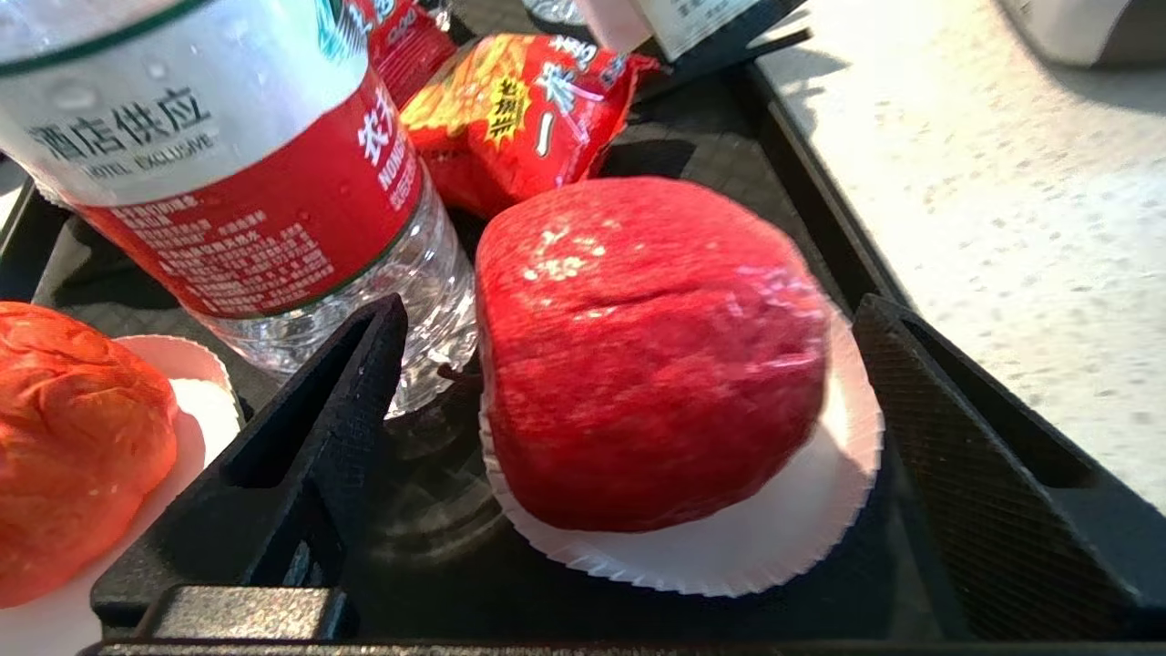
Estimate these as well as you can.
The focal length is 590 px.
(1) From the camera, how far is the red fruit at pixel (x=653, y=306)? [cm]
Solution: 10.5cm from the camera.
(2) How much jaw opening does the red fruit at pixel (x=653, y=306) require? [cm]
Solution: Close to 6.6cm.
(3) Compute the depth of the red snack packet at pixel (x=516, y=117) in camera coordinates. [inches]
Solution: The camera is 7.3in from the red snack packet at pixel (x=516, y=117).
